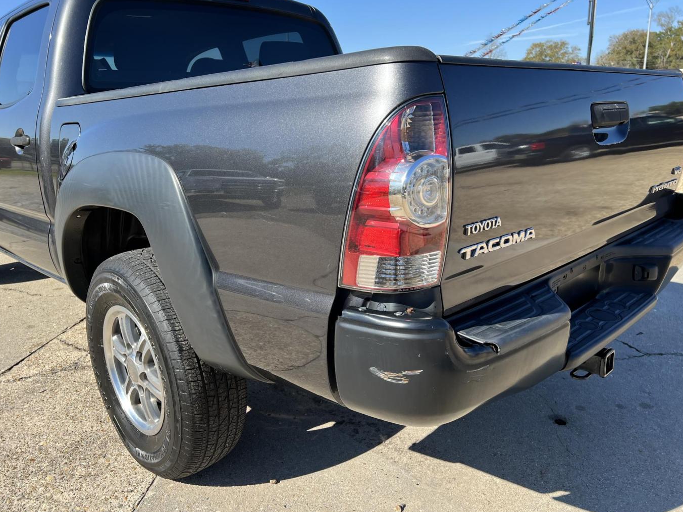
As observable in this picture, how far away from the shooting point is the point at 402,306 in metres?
1.48

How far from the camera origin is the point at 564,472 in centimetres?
228

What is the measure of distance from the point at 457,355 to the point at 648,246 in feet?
4.78

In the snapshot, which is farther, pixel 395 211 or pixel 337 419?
pixel 337 419

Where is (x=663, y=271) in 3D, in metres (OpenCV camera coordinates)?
(1.40, 0.07, 2.51)

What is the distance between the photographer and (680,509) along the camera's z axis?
207cm

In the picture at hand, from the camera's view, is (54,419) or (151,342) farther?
(54,419)

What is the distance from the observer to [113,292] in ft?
7.06

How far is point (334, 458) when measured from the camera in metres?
2.40

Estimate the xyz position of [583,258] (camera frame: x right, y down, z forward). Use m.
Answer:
(0.92, 0.01, 2.20)

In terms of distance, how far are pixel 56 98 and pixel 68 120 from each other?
0.81ft

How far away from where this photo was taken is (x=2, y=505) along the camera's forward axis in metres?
2.12

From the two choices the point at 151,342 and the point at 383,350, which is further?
the point at 151,342

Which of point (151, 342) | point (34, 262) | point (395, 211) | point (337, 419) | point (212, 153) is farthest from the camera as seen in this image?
point (34, 262)

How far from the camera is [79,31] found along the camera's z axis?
8.79ft

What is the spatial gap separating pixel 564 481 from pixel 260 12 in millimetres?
2861

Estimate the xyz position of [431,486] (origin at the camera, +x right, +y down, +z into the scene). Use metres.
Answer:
(0.34, 0.88, 2.22)

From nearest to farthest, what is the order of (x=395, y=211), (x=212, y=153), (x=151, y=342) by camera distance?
(x=395, y=211), (x=212, y=153), (x=151, y=342)

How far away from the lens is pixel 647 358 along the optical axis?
10.6ft

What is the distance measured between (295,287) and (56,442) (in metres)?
1.61

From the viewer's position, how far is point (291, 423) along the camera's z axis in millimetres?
2631

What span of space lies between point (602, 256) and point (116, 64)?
2.40 meters

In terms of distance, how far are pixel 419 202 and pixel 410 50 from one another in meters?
0.37
